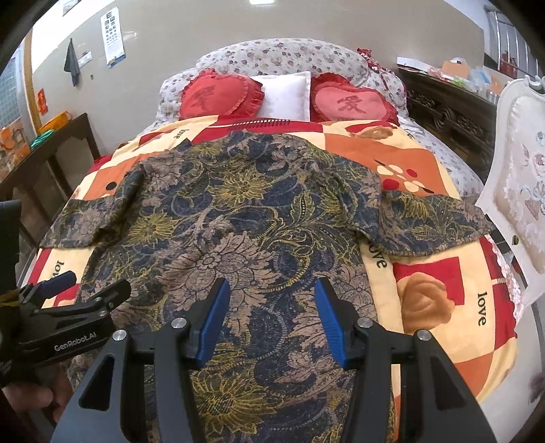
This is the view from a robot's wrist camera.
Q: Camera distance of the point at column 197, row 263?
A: about 0.257 m
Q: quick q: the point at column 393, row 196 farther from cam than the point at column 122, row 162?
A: no
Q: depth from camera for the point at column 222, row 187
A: about 0.354 m
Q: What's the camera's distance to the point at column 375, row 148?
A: about 0.420 m
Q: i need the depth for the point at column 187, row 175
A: about 0.374 m
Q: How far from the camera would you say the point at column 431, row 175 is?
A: about 0.407 m
